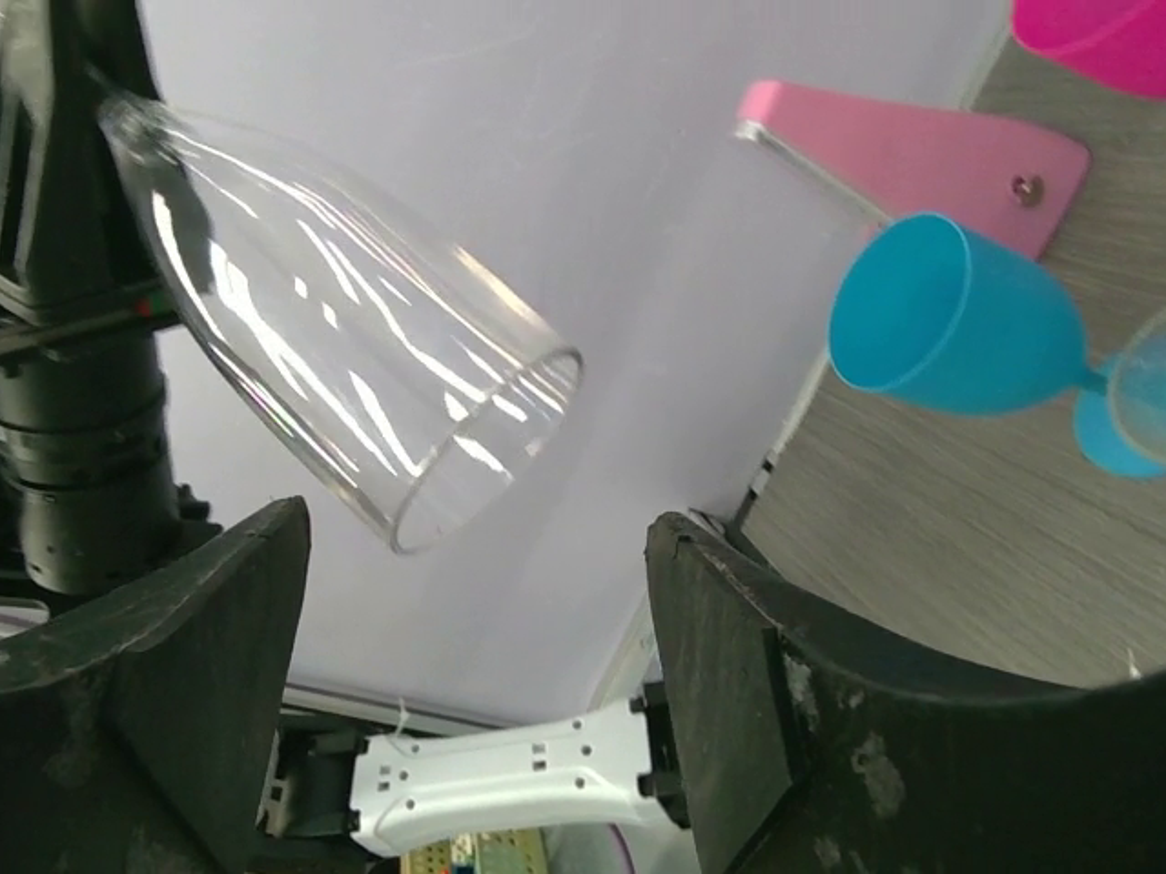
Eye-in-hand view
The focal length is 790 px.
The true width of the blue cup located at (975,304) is 7.3 centimetres.
